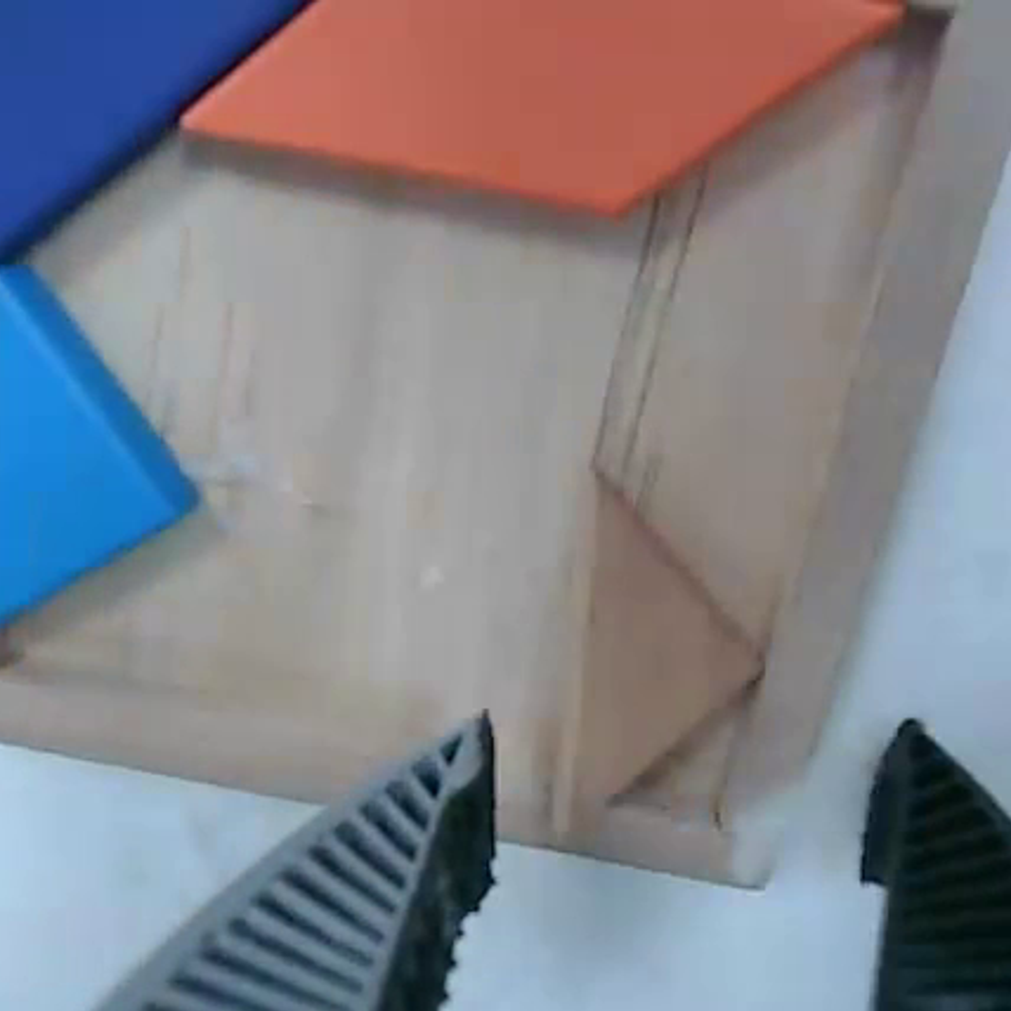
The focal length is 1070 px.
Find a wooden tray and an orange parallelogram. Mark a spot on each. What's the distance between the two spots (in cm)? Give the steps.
Wooden tray: at (870, 402), depth ≈ 12.6 cm
Orange parallelogram: at (537, 98), depth ≈ 11.0 cm
Offset in the image plane ≈ 4.9 cm
Depth offset = 12.6 - 11.0 = 1.6 cm
Straight-line distance = √(offset in the image plane² + depth offset²) = √(4.9² + 1.6²) = 5.2 cm
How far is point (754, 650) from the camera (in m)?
0.142
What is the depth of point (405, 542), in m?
0.135
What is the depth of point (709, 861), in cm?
15.5
